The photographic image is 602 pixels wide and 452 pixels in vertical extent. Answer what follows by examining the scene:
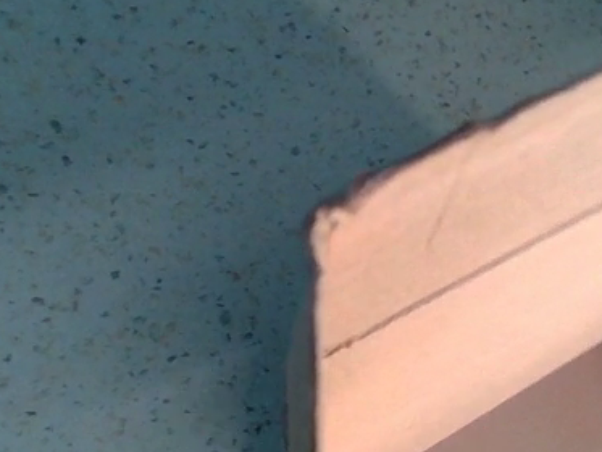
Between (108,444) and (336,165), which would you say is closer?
(108,444)

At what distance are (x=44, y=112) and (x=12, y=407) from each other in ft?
0.316

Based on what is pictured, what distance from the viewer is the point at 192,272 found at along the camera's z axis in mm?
212

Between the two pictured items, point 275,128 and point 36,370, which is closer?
point 36,370

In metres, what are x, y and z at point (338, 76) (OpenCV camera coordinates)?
(0.013, -0.053, 0.229)

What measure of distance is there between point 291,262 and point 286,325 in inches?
0.86

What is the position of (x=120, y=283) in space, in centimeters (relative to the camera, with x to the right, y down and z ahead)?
(-6.0, 1.9, 20.7)

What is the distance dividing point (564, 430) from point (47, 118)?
0.215 metres

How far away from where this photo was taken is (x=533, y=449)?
0.744 ft

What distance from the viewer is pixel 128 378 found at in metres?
0.204

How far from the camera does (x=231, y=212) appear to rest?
0.217 meters

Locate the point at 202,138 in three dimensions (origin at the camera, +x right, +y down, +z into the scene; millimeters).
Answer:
(-33, -30, 218)

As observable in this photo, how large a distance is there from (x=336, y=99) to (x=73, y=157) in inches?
3.63

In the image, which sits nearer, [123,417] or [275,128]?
[123,417]

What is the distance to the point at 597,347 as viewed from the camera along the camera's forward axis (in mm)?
238

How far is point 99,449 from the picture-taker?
0.200m

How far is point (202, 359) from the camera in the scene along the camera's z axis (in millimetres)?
209

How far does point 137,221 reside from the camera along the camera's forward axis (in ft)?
0.690

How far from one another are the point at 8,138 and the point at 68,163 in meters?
0.020

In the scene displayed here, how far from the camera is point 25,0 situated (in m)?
0.212

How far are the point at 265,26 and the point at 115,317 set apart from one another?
0.113m
